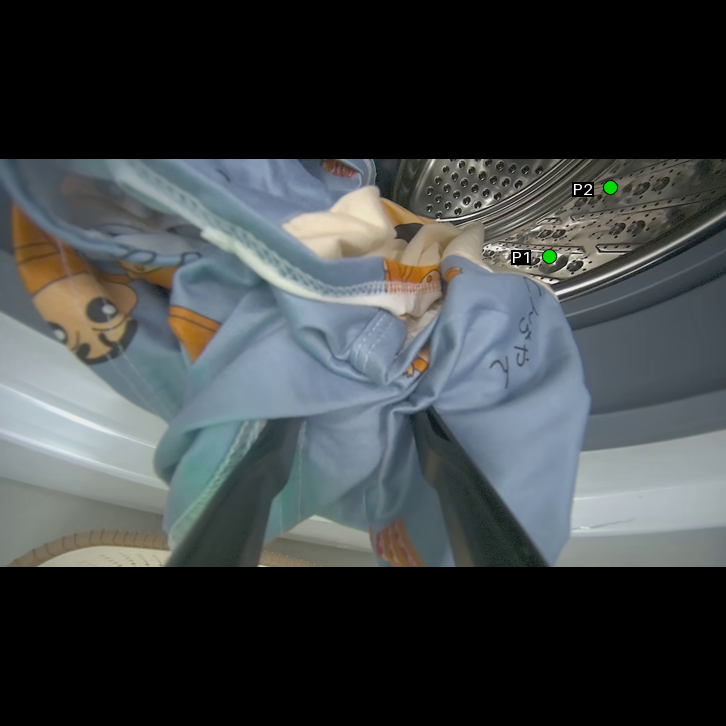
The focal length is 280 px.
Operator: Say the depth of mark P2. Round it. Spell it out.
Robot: eleven inches
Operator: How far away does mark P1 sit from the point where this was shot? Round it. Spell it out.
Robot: twelve inches
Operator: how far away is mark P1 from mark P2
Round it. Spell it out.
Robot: four inches
